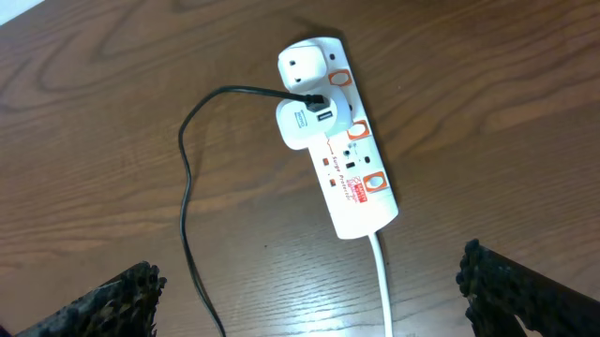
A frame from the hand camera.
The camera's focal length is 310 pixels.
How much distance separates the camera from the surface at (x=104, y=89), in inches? 15.8
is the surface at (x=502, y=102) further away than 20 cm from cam yep
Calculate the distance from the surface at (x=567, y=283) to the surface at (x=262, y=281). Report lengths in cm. 30.4
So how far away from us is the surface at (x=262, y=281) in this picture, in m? 0.356
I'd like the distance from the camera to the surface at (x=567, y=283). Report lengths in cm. 28.1
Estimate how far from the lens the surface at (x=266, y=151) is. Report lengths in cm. 34.9
